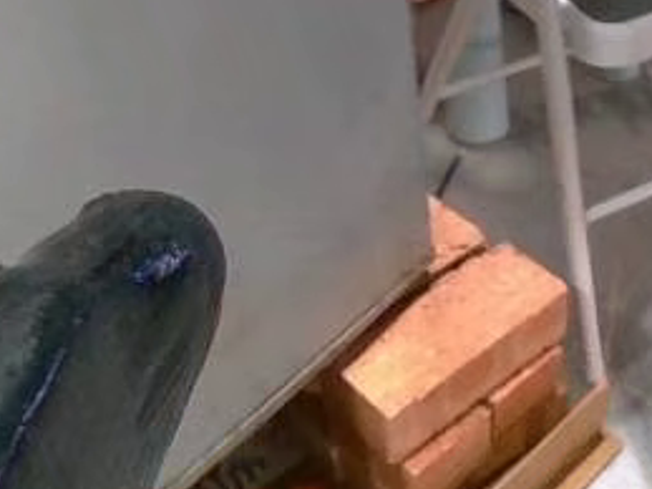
viewer distance to the surface at (532, 374): 90.7 centimetres.
camera depth of the surface at (74, 386): 7.2 centimetres.
measured distance the surface at (565, 167) to the surface at (74, 386): 86.9 centimetres.
